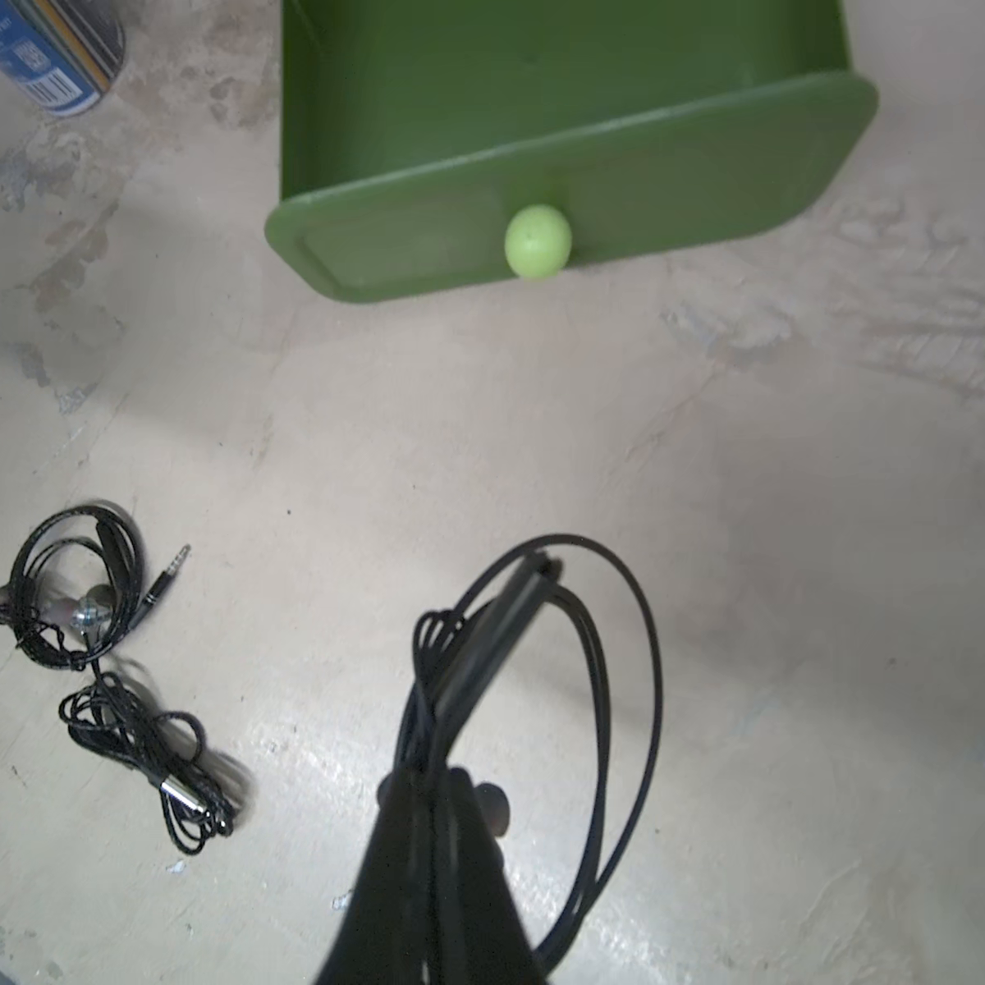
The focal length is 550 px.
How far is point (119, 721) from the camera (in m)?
0.254
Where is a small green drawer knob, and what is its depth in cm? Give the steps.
Position in the image: (539, 227)
Edges: (505, 241), (571, 241)
Size in the image = 571 - 505 = 66 px
True size ≈ 2.4 cm
Depth = focal length * true size / size in the image = 550 * 2.4 / 66 = 20.0 cm
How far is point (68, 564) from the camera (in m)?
0.287
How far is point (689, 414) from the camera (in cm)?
21.9
